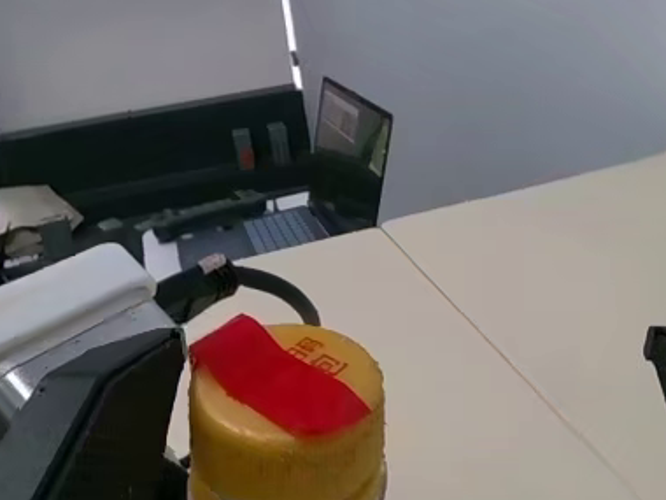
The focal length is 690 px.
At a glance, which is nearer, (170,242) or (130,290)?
(130,290)

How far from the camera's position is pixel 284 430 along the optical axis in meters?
0.088

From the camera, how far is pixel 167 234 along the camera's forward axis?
97.0cm

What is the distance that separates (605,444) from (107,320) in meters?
0.347

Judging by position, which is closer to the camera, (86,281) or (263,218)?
(86,281)

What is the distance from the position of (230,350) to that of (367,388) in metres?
0.020

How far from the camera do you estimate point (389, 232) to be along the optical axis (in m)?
0.745

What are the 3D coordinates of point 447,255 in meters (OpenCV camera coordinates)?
(0.110, 0.006, 0.664)

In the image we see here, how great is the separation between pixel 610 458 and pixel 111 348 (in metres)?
0.376

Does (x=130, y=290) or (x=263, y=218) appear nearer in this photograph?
(x=130, y=290)

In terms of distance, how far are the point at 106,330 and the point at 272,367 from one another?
0.063m

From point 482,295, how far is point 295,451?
0.515m

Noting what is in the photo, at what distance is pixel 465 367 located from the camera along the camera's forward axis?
49.5 centimetres

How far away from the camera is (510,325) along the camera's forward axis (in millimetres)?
535

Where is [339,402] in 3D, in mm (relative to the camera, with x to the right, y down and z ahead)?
(1, 20, 92)

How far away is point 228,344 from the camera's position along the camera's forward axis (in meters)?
0.100

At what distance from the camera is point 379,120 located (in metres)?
0.847

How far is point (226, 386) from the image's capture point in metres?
0.094

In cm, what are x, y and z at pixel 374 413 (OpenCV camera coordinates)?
(0.6, 2.2, 9.2)

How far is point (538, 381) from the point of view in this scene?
46.7 cm
